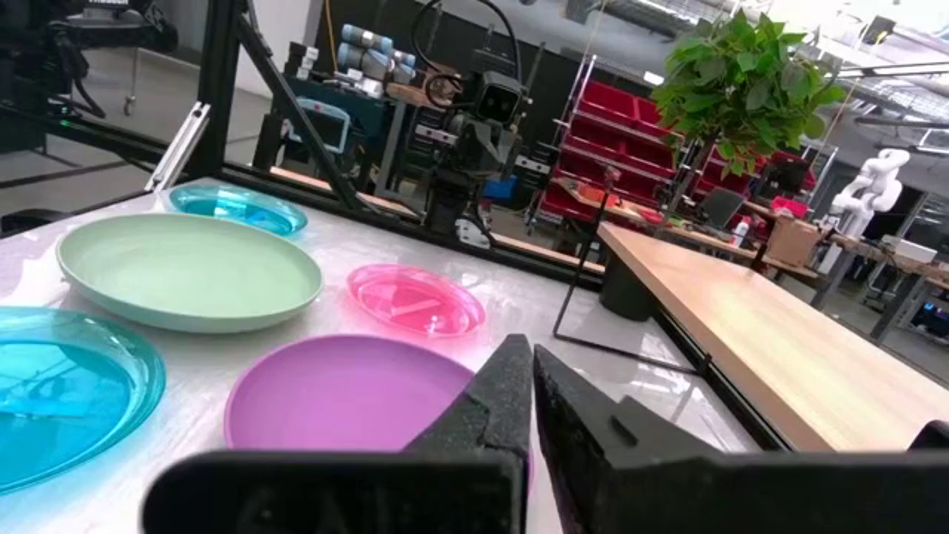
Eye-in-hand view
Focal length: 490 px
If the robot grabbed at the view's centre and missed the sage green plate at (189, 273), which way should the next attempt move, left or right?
Left.
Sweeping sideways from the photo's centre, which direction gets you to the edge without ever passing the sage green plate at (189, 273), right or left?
Right.
